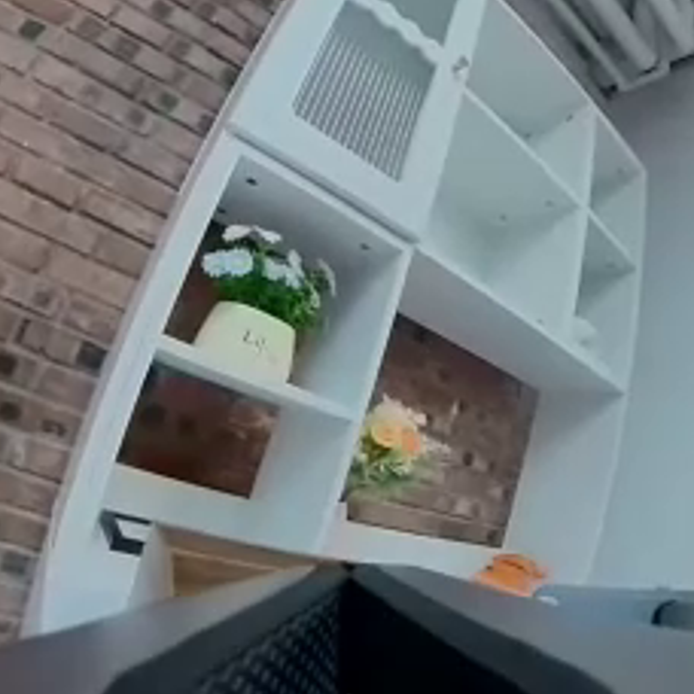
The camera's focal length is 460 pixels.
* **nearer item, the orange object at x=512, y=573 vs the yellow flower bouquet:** yellow flower bouquet
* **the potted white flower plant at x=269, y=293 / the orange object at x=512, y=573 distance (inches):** 32.2
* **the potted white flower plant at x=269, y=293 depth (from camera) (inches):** 22.5
